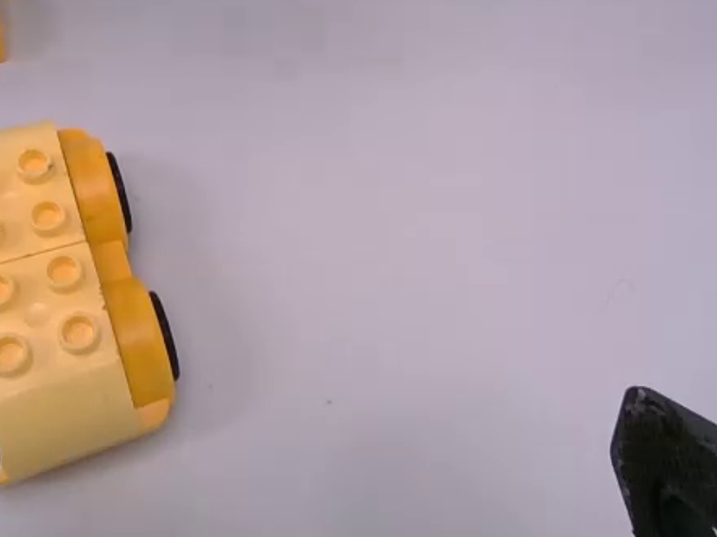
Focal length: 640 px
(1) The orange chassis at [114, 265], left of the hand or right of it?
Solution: left
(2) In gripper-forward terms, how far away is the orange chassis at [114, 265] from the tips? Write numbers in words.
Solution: eight centimetres
